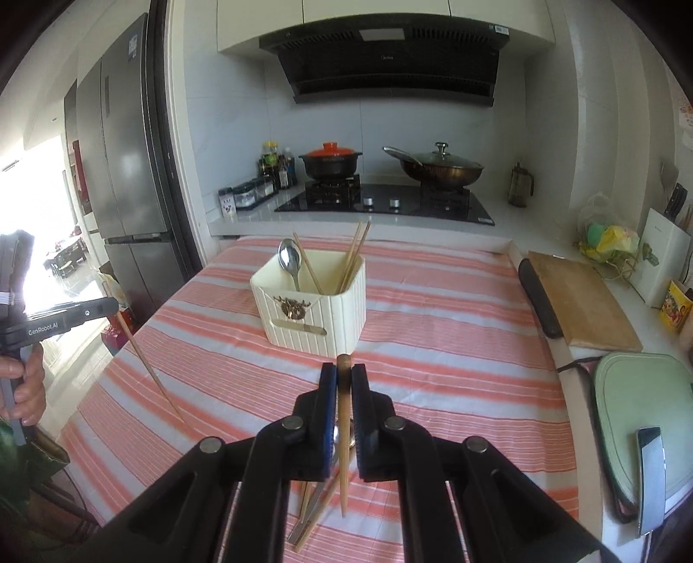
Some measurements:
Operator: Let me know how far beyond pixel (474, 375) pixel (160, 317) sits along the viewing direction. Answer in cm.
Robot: approximately 16.5 centimeters
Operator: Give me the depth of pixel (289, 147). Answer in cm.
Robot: approximately 118.9 centimeters
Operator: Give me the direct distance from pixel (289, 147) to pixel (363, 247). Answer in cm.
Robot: approximately 85.0 centimeters
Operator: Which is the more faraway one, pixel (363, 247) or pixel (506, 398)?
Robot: pixel (363, 247)
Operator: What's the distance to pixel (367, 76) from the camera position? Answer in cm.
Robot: approximately 80.6 centimeters
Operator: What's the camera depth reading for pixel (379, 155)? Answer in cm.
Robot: approximately 111.7 centimeters
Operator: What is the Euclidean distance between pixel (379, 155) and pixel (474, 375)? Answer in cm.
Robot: approximately 109.6 centimeters
